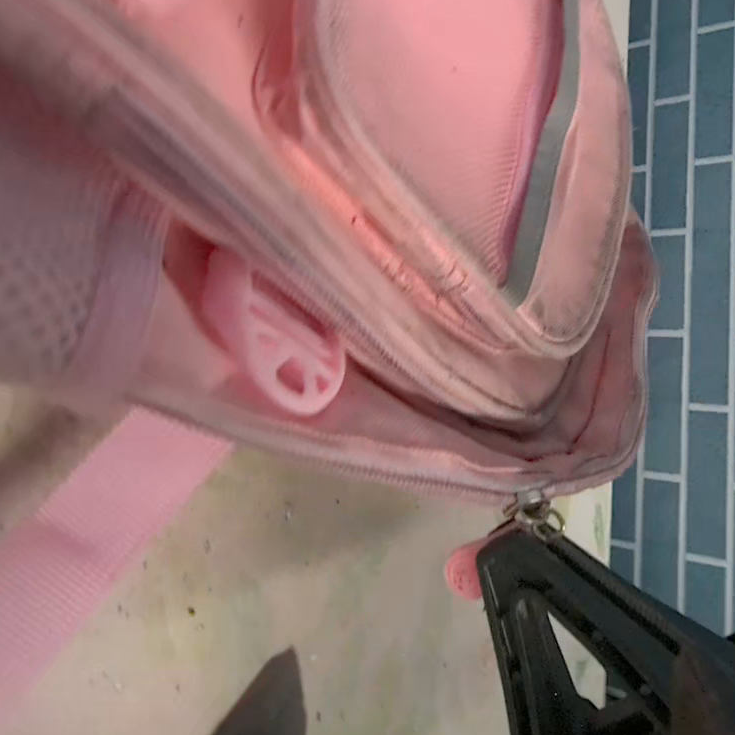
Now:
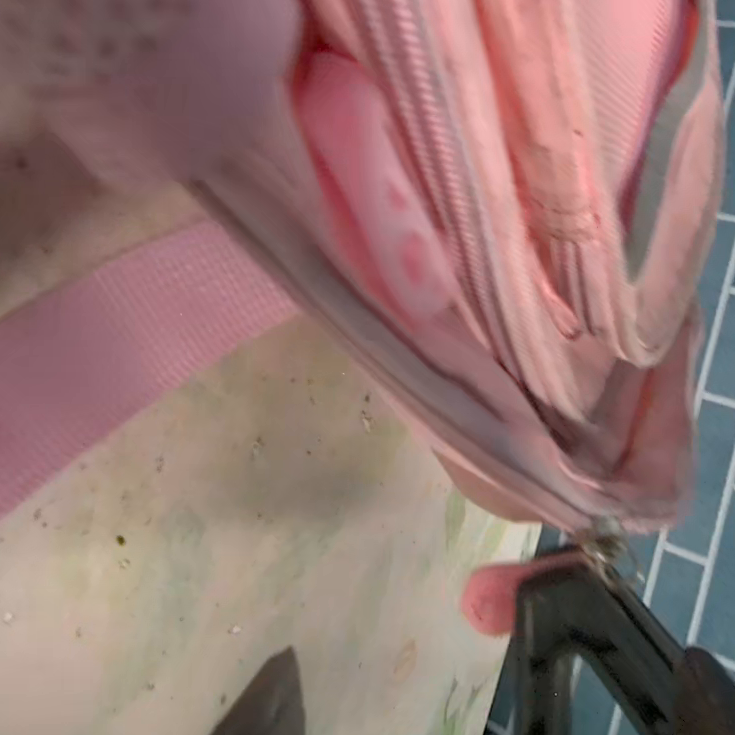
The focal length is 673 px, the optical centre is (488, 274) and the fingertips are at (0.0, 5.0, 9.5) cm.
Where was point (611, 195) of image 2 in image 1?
[480, 246]
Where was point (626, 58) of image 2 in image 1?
[477, 126]
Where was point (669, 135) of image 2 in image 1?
[552, 158]
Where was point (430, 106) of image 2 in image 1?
[284, 268]
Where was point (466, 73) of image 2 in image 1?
[305, 234]
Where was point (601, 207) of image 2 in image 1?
[463, 265]
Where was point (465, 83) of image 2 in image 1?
[307, 241]
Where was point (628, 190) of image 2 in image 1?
[512, 224]
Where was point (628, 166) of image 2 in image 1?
[512, 202]
